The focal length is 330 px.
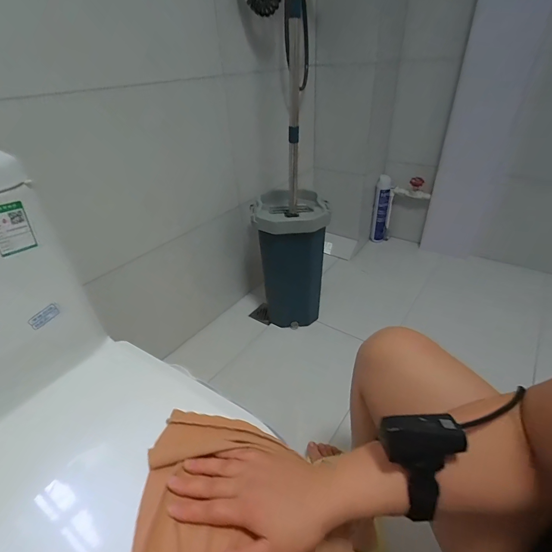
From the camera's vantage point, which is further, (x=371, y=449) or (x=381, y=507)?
(x=371, y=449)

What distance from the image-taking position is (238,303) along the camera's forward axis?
1.39m

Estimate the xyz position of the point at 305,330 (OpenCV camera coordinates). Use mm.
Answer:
(117, 216, 1290)

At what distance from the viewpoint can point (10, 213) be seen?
43.6 cm

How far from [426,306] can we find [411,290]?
461 millimetres

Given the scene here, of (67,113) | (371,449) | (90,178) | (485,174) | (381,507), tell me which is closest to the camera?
(381,507)

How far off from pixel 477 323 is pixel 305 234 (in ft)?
2.32

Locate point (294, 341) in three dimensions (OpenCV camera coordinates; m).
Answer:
(0.078, 0.271, 1.343)

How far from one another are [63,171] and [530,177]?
58.16 inches

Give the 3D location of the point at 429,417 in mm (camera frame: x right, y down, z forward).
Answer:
(140, 130, 298)

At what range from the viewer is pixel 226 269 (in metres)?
1.41

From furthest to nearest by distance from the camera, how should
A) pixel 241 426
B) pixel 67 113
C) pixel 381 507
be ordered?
pixel 67 113 → pixel 241 426 → pixel 381 507

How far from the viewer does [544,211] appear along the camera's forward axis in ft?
2.76

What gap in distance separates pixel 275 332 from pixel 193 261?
45.9 cm

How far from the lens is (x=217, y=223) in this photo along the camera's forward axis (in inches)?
52.38

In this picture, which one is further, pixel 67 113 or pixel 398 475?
pixel 67 113

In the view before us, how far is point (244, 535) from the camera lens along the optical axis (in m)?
0.30

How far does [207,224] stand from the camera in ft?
4.39

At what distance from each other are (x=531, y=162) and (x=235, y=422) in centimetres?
80.4

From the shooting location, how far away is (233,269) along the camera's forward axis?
1.40m

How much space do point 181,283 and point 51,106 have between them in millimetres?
751

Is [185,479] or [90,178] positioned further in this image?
[90,178]

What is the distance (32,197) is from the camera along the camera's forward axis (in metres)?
1.25
